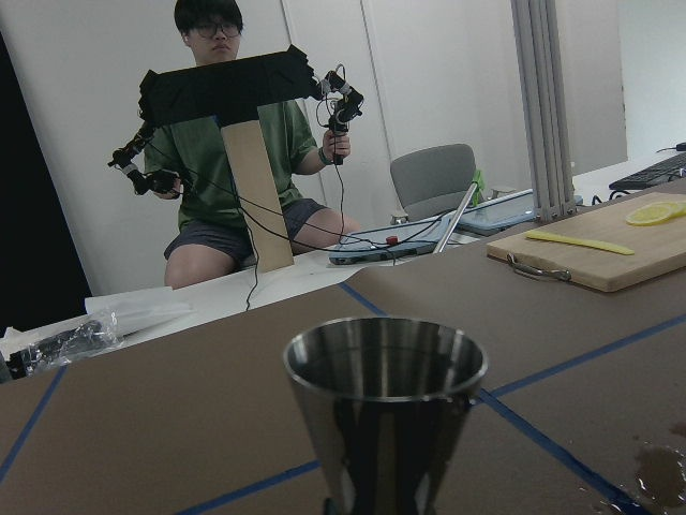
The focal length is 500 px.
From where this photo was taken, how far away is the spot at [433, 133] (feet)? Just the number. 9.4
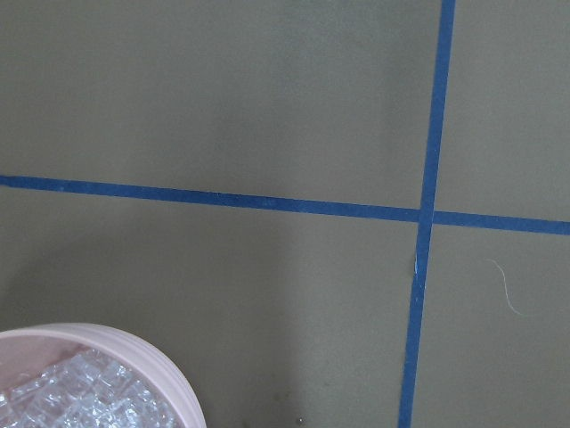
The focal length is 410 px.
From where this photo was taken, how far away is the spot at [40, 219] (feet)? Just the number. 1.1
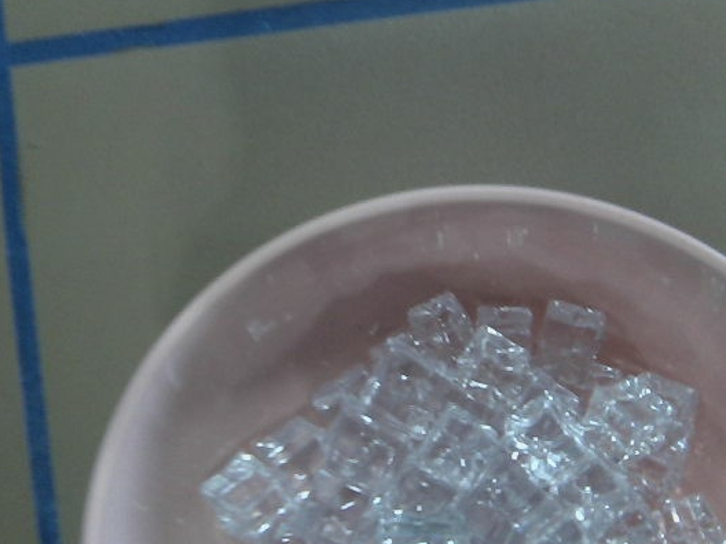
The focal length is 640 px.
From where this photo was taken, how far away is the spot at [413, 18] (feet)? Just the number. 0.8
